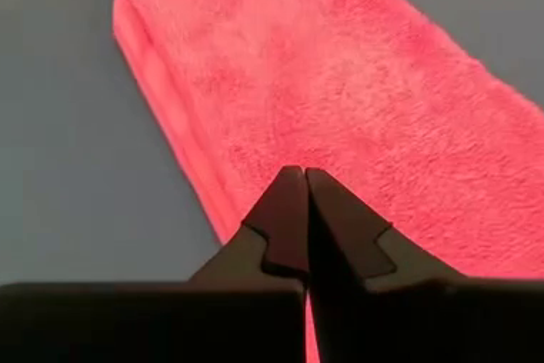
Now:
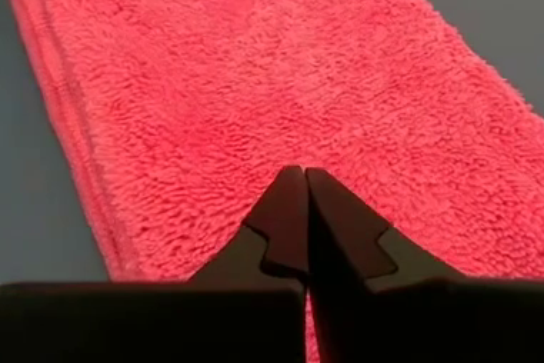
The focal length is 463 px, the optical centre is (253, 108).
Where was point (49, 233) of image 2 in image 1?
[201, 244]
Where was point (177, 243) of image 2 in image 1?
hidden
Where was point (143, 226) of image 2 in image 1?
hidden
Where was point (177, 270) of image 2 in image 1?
hidden
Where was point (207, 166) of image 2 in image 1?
hidden
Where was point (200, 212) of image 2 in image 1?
hidden
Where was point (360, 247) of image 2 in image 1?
on the gripper
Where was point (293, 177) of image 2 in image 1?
on the gripper
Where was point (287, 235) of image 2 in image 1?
on the gripper
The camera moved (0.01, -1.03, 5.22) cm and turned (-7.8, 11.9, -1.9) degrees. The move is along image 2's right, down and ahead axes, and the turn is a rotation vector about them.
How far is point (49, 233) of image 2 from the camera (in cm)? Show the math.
Same point in image 1: (201, 244)
Lens distortion: small
Corrected for the turn = (201, 244) rotated by (7.8, -11.9, 1.9) degrees = (99, 179)
Disparity in y = 179 - 233 = -54 px
Pixels from centre = 179 - 108 = 71 px
Depth = (focal length * move down - pixels from centre * move ahead) / disparity = (463 * (-1.03) - 71 * 5.22) / (-54) = (-476.89 - 370.62) / (-54) = -847.51 / (-54) = 15.7 cm
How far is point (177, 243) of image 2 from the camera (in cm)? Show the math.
Same point in image 1: hidden, so can't triangulate
Estimated depth ≈ 14.4 cm
